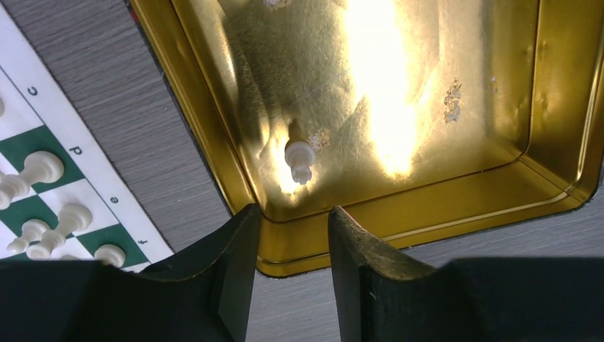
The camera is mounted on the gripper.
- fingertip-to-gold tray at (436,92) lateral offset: 0.080 metres right.
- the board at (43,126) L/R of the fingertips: Left.
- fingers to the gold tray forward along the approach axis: 0.061 metres.
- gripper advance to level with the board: 0.052 metres.
